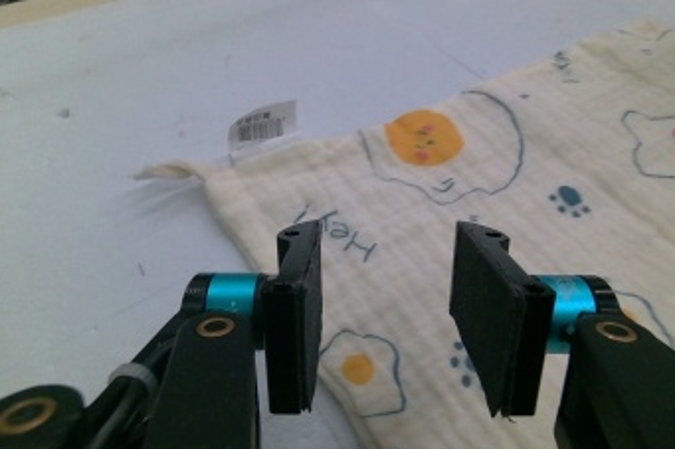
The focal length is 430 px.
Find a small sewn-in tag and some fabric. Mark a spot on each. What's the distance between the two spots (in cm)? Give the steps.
Small sewn-in tag: pixel (266, 123), depth: about 19.8 cm
Fabric: pixel (592, 153), depth: about 19.8 cm
Difference across the image: about 15.2 cm
Depth difference = 19.8 - 19.8 = 0.0 cm
Distance = sqrt(difference across the image^2 + depth difference^2) = sqrt(15.2^2 + 0.0^2) = 15.2 cm
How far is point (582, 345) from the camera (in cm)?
6.7
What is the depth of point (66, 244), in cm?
15.7
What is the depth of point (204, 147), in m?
0.189
